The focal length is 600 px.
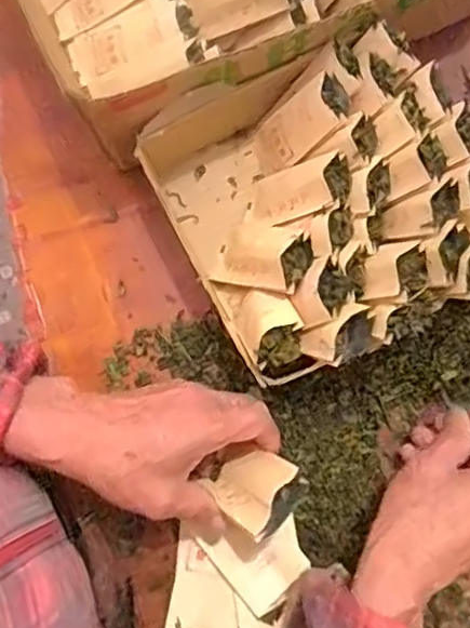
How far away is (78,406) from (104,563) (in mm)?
168

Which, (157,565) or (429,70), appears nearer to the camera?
(429,70)

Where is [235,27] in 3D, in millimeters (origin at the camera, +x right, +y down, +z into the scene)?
(0, -246, 486)

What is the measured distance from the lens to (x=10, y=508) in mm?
366

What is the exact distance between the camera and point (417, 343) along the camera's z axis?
481 mm

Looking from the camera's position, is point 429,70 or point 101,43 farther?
point 101,43

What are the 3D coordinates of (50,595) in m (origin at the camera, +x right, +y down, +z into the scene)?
(-0.100, 0.149, 0.353)

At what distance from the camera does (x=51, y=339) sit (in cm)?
52.2

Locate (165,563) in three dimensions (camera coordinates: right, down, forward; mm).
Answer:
(-53, 189, 499)

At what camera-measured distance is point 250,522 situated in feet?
1.352

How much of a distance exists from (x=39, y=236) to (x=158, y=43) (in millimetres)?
201

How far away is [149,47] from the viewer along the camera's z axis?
1.658 feet

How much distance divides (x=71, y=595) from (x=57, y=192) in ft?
1.051

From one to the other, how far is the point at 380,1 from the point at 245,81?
0.121m

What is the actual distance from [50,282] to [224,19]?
0.901 feet

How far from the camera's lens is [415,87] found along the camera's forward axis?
426 millimetres

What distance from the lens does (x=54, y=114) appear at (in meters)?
0.533

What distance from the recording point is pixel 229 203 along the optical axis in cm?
52.3

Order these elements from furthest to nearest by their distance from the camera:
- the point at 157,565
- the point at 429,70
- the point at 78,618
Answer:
the point at 157,565
the point at 429,70
the point at 78,618

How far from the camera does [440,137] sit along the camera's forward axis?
431mm

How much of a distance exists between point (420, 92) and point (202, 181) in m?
0.200

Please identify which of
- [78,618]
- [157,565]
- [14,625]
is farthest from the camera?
[157,565]
